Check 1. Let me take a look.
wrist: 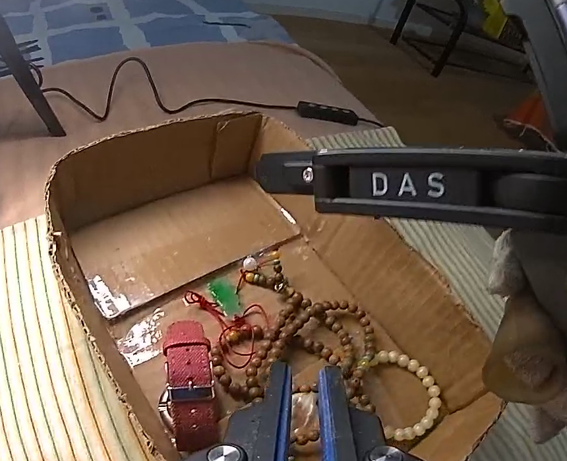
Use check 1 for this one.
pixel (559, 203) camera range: 8.1 cm
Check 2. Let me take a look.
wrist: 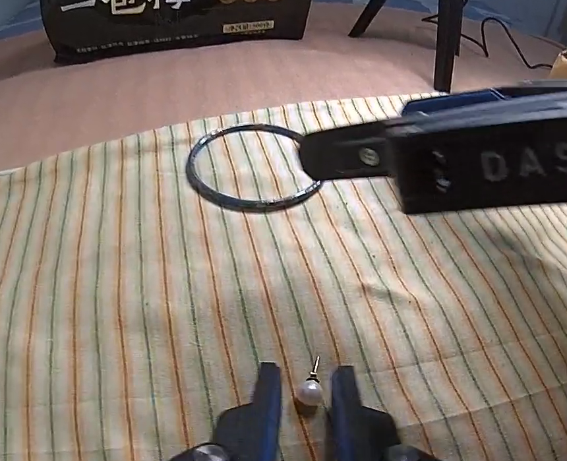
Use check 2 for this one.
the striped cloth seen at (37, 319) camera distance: 13.0 cm
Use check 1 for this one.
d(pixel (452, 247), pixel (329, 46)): 141.1 cm
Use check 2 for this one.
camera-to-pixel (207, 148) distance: 21.0 cm
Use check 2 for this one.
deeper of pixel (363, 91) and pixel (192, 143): pixel (363, 91)
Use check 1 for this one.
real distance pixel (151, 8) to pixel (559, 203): 73.6 cm
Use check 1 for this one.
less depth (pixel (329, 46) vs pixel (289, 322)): pixel (289, 322)
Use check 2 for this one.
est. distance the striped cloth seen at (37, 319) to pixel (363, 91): 24.9 cm
